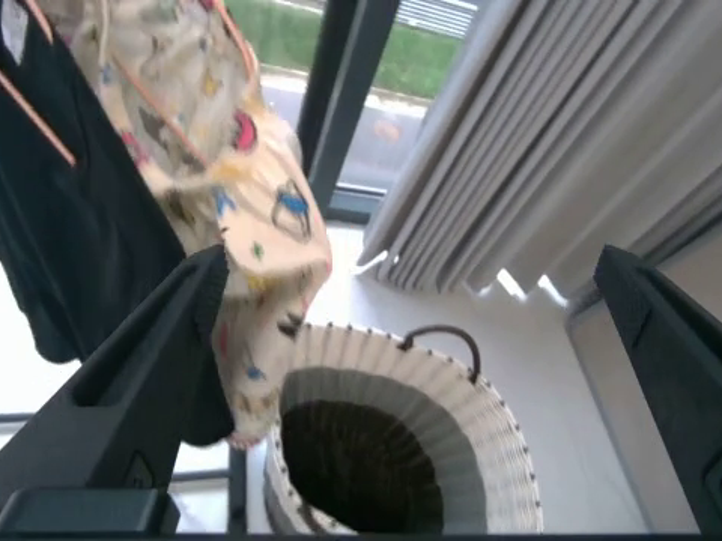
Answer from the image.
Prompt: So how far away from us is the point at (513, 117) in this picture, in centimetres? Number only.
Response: 106.5

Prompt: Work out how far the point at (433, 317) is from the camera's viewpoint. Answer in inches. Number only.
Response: 60.4

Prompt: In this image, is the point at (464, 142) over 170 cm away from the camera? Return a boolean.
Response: false

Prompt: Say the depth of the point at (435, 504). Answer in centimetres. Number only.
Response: 106.4

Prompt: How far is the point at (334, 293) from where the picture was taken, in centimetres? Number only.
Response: 148.2

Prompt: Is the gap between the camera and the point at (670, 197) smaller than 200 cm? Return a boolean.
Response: true

